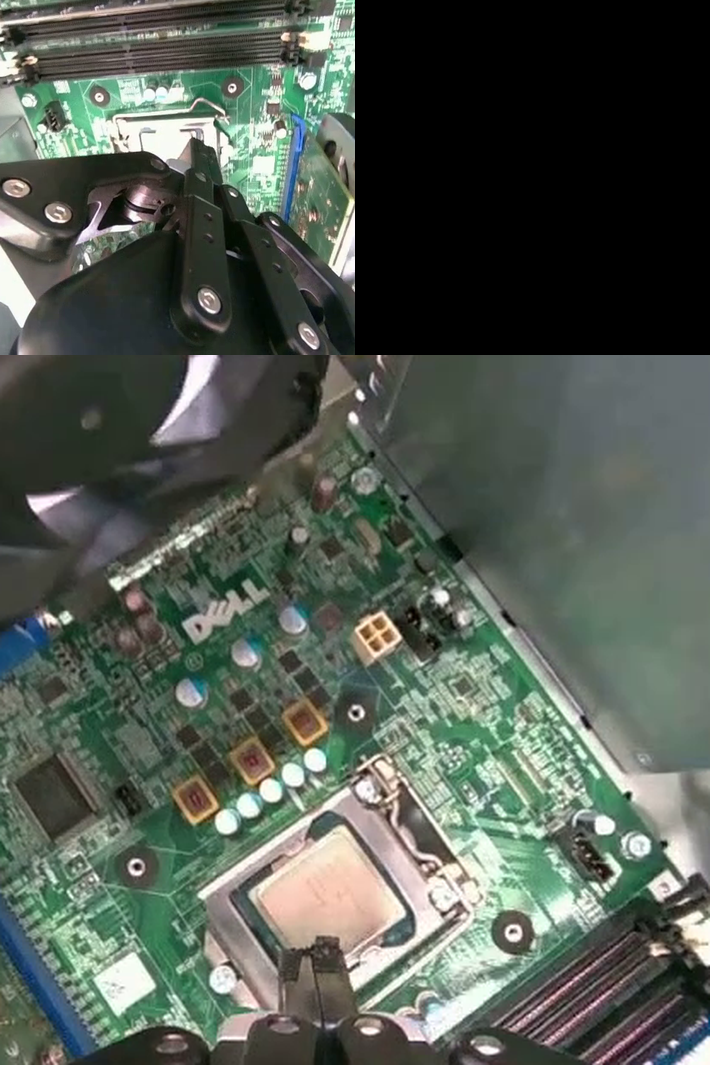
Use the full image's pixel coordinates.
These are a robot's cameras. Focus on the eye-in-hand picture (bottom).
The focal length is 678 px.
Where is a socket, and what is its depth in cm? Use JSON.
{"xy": [219, 915], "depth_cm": 18.1}
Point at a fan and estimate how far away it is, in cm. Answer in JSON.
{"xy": [67, 409], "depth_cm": 9.7}
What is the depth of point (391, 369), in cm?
18.2
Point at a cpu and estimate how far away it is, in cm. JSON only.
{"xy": [323, 896], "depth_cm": 18.2}
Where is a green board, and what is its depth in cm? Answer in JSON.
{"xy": [478, 702], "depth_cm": 19.7}
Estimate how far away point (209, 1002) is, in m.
0.183
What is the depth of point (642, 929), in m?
0.182
